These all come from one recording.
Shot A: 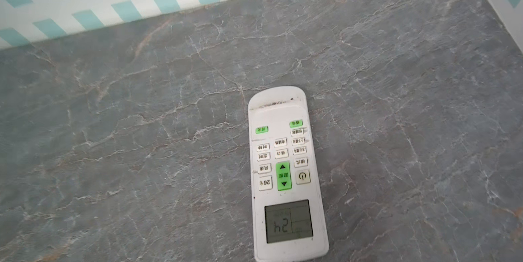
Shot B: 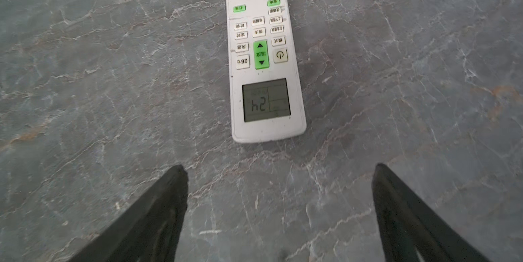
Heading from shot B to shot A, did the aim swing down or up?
up
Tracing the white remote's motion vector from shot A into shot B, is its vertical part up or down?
up
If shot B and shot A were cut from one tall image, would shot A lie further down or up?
up
